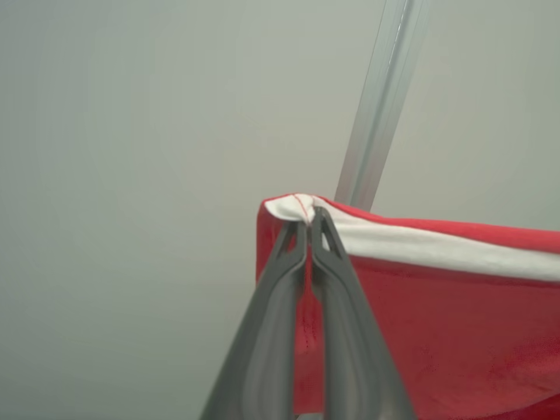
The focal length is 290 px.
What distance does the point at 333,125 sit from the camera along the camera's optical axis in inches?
15.35

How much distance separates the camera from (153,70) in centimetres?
34.7

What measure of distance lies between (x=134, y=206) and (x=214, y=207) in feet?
0.37

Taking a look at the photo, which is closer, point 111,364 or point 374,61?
point 374,61

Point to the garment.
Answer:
(479, 326)

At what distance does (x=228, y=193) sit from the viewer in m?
0.42

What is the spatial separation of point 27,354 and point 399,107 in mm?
725

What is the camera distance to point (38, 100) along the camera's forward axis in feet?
1.15

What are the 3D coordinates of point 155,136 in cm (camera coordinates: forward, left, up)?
(38.1, 16.3, 9.8)

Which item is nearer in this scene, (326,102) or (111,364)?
(326,102)

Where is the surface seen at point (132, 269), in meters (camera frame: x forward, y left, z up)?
(0.455, 0.228, -0.091)

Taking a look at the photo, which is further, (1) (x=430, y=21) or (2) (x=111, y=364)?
(2) (x=111, y=364)

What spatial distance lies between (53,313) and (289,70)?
52.8cm

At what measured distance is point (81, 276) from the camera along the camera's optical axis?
0.46 m

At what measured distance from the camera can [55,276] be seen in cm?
45.4

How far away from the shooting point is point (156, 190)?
16.15 inches

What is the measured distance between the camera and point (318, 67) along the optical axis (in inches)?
14.28

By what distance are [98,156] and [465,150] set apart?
539mm
